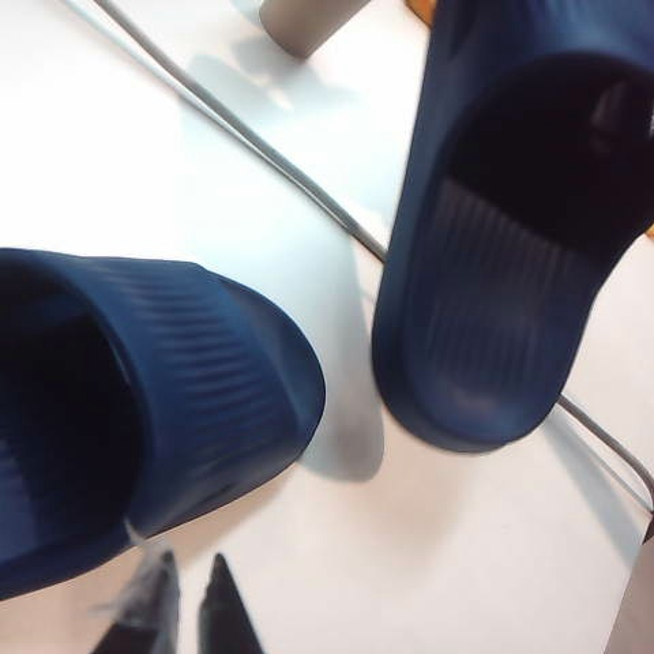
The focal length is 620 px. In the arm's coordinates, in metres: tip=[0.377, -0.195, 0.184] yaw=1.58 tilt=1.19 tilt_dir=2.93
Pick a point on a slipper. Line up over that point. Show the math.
Slipper: at (26, 402)
Where the gripper would land: below the picture
Gap right in the picture: about -0.016 m
Gap up in the picture: about 0.082 m
Picture right, in the arm's axes = (cos(yaw), sin(yaw)) = (cos(1.58), sin(1.58)) = (-0.009, 1.000)
Picture up, in the arm's axes = (-sin(yaw), cos(yaw)) = (-1.000, -0.009)
Move = gap right * picture right + gap up * picture up = -0.016 * (-0.009, 1.000) + 0.082 * (-1.000, -0.009) = (-0.082, -0.017) m
New position = tip + move = (0.377, -0.195) + (-0.082, -0.017) = (0.295, -0.212) m
Length of the move = sqrt((-0.082)^2 + (-0.017)^2) = 0.084 m
Lined up to begin with (within 0.02 m)? 0.084 >= 0.02, so no
